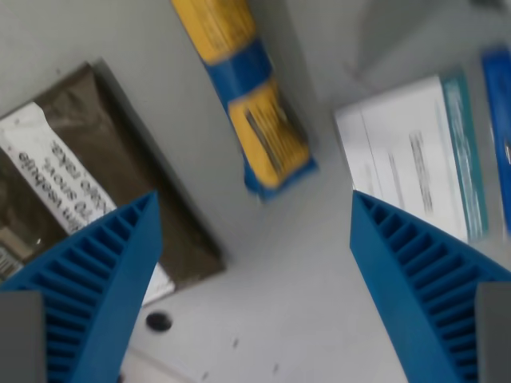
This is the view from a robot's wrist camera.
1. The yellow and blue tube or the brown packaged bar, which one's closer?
the yellow and blue tube
